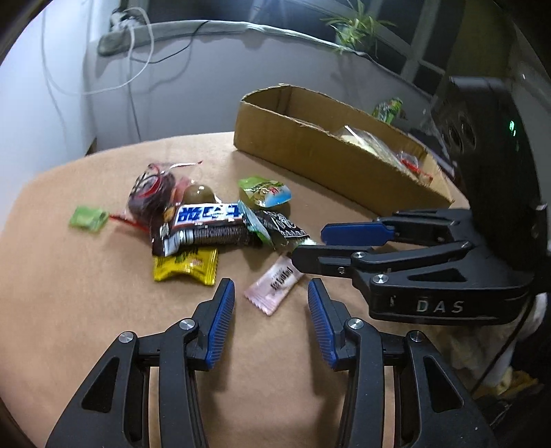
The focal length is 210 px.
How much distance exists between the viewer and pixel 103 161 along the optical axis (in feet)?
0.606

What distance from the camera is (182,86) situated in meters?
0.471

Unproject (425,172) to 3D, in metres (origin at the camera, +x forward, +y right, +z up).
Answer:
(0.247, 0.230, 0.084)

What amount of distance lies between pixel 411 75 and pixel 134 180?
2.435 m

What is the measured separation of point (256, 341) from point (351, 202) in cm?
17.1

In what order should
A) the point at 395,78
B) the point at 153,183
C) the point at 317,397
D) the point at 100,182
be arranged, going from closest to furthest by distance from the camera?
the point at 317,397 < the point at 153,183 < the point at 100,182 < the point at 395,78

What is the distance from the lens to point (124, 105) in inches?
16.80

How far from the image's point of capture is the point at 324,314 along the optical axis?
87mm

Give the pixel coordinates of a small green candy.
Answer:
(88, 217)

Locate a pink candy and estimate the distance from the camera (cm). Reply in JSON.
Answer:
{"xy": [274, 284], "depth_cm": 13.9}

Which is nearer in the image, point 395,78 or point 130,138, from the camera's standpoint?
point 130,138

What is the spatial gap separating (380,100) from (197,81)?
781 mm

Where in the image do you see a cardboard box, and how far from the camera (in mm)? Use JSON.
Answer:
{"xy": [310, 151], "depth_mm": 194}

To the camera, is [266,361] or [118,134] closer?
[266,361]

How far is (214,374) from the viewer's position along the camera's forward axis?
9.6 centimetres

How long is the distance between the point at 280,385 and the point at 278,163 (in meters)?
0.207

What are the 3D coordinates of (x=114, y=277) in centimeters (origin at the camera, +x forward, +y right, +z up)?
(11.5, -10.9, -3.4)

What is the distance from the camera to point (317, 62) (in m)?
0.544

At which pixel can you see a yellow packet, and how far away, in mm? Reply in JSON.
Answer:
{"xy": [186, 265], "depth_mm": 125}

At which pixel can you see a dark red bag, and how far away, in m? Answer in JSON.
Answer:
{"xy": [152, 193], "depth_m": 0.131}

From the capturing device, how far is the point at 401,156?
9.42 inches

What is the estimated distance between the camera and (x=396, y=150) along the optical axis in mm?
288
